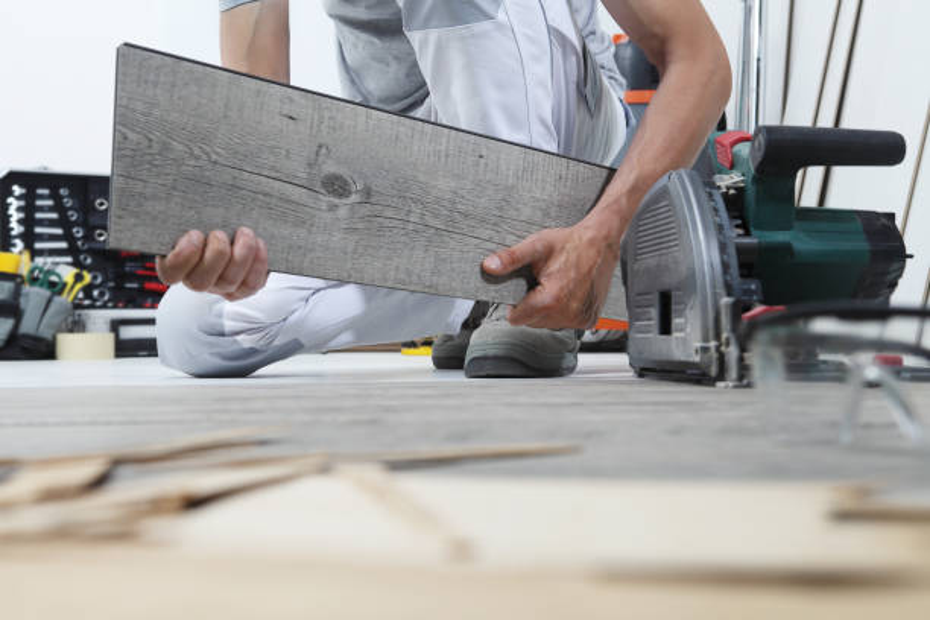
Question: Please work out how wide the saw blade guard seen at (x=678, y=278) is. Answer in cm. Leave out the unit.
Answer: 10

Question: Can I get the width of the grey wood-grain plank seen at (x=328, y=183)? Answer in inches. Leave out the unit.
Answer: 7

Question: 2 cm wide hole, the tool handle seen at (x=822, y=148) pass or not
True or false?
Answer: false

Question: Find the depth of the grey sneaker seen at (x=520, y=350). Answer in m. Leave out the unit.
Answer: 1.33

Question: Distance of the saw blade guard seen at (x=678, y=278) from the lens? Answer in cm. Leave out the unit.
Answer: 106

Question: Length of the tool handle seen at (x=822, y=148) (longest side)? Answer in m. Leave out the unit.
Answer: 0.14

